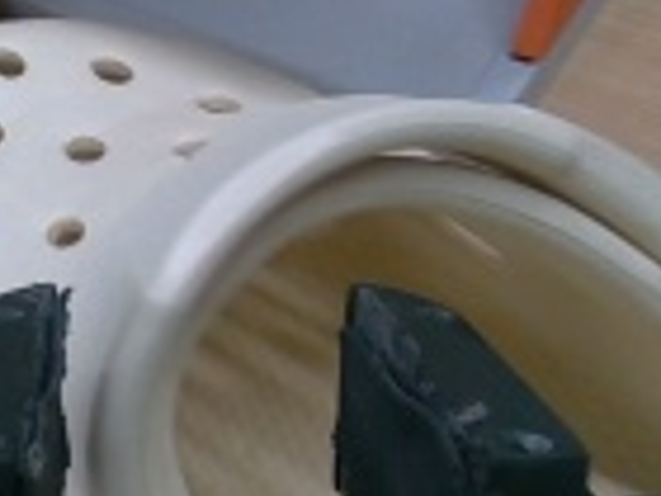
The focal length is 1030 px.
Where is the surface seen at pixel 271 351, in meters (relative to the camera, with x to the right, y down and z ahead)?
(-0.013, 0.022, 0.223)

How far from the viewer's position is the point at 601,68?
248 millimetres

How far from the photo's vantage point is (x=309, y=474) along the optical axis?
0.208 metres

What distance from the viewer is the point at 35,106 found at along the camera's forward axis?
0.683ft

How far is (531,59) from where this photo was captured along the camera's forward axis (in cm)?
23.6

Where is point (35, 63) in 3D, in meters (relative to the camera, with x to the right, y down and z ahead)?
(-0.063, -0.040, 0.216)

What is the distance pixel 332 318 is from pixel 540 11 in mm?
77

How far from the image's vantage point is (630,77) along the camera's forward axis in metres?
0.246

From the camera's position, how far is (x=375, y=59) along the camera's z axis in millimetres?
244

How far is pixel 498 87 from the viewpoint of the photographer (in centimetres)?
23.4

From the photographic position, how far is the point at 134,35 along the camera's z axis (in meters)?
0.227
